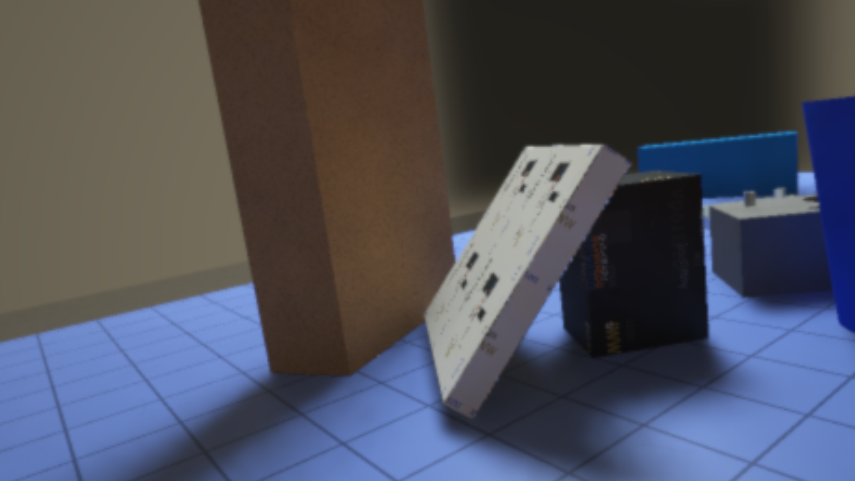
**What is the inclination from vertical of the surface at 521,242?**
38 degrees.

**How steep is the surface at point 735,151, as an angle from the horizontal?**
90 degrees.

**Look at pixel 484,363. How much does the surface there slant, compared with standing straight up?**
1 degree.

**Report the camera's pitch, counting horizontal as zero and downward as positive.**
9 degrees.

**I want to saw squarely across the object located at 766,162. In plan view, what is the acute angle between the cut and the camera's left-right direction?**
55 degrees.

